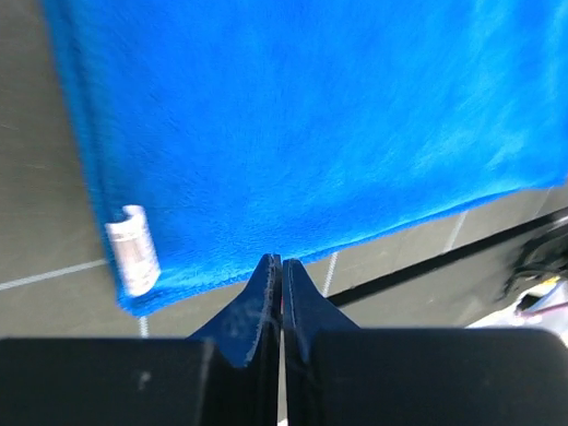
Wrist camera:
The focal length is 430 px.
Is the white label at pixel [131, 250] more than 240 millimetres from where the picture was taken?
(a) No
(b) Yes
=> (a)
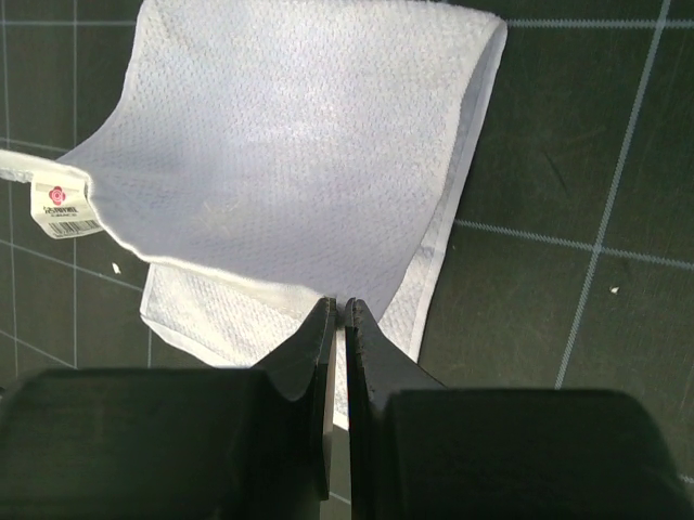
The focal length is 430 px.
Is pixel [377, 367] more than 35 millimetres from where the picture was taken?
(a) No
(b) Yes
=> (b)
